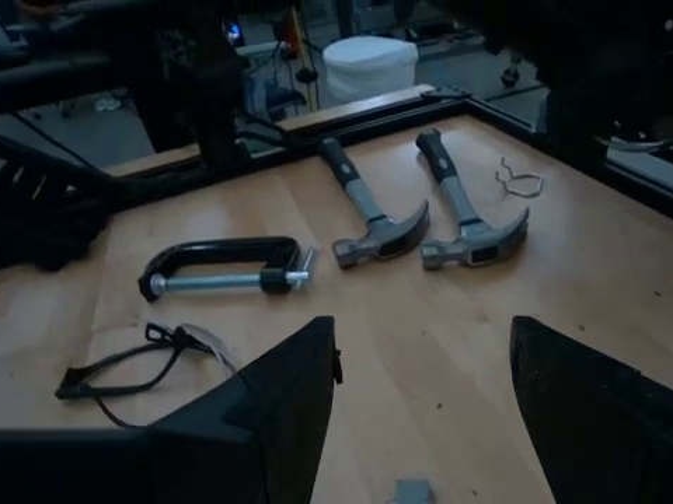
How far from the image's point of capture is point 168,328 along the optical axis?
1.232 ft

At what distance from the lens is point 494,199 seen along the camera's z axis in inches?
18.54

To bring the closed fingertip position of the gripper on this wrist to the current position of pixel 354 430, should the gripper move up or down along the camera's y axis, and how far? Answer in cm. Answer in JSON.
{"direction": "down", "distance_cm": 9.2}

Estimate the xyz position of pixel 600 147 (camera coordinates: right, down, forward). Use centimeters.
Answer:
(28.7, -11.4, 46.8)

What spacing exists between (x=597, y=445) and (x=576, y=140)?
23.8cm

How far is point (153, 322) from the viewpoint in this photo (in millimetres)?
407

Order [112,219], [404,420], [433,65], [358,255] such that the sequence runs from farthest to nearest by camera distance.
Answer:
[433,65] > [112,219] > [358,255] > [404,420]

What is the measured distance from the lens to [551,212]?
0.433 m

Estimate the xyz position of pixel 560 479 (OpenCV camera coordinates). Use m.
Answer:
(0.040, 0.041, 0.078)

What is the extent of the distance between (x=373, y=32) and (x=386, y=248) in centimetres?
233.4

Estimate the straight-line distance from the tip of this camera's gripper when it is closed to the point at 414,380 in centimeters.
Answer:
20.8

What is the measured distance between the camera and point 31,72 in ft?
3.059

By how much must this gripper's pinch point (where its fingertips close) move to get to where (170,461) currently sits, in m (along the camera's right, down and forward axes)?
(-0.034, -0.001, -0.068)

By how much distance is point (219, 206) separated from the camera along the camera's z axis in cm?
56.6

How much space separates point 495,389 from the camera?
28.3 centimetres

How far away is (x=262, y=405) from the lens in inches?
2.56

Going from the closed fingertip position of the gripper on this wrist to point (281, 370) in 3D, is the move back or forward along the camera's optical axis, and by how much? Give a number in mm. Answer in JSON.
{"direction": "back", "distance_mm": 32}

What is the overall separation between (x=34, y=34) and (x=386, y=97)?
30.41 inches

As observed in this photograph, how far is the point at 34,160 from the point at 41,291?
15.4cm

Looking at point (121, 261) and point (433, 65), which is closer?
point (121, 261)

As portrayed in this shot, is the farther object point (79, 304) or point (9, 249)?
point (9, 249)

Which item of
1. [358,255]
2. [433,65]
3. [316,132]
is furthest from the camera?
[433,65]

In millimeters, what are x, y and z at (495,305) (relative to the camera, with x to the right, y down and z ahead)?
(125, 42, 344)

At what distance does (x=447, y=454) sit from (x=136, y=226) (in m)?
0.456

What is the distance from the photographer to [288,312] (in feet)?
1.259

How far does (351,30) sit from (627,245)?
7.761 feet
